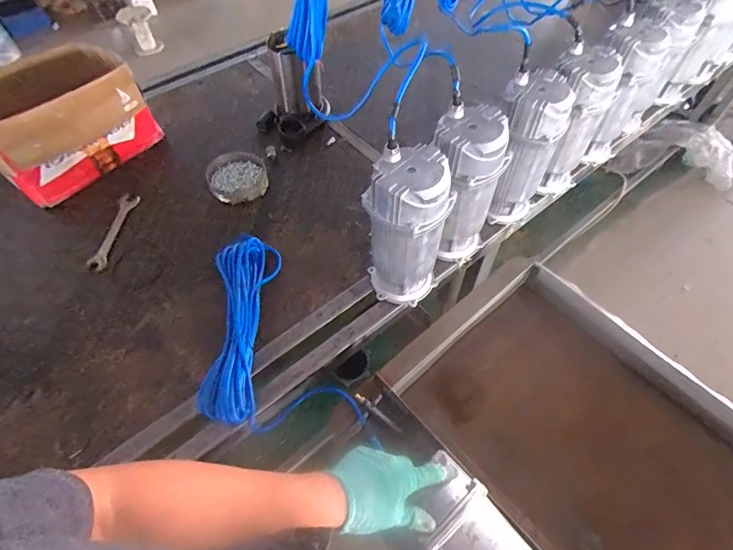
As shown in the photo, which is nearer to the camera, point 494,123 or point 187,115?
point 494,123

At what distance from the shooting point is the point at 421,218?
2.088ft

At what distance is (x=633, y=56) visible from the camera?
852 mm

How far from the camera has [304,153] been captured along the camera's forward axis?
1119mm

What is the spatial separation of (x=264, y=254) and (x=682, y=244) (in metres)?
2.243

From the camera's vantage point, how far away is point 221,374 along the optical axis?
72.7 cm

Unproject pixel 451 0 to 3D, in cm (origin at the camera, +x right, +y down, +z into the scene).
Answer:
(19.3, -62.4, 94.6)

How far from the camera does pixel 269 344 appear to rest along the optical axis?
2.609 feet

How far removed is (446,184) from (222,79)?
957 mm

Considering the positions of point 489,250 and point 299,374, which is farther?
point 489,250

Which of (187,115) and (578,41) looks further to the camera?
(187,115)

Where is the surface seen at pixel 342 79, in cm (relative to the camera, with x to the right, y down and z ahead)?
(-8.9, -71.6, 152.4)

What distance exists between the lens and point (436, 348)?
803 mm

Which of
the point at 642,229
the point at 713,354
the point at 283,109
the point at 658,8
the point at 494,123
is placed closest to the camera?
the point at 494,123

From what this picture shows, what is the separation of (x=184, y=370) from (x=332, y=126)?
0.743 meters

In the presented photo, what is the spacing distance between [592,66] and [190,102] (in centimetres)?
108.0

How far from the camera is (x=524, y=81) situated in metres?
0.752

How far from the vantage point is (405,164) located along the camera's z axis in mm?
642

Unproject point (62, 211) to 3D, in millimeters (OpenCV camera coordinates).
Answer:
(-759, -158, 1036)

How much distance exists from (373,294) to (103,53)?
1.031m

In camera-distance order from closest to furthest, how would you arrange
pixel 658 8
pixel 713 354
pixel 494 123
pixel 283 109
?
pixel 494 123 → pixel 658 8 → pixel 283 109 → pixel 713 354

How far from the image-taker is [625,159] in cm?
223.3

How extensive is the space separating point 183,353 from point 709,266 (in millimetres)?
2462
